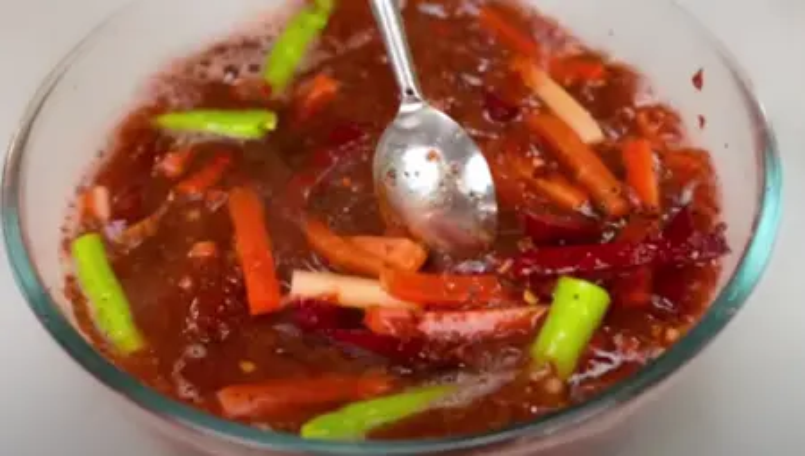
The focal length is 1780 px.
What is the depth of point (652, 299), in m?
0.580
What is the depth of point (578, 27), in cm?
71.1
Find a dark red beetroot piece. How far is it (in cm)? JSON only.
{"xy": [619, 254], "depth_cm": 58.4}
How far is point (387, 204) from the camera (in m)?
0.626
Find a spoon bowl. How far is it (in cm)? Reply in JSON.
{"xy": [435, 181], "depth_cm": 62.7}
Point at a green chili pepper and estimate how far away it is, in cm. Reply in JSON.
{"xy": [372, 413], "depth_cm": 53.5}
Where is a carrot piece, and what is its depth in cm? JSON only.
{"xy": [299, 394], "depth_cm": 55.1}
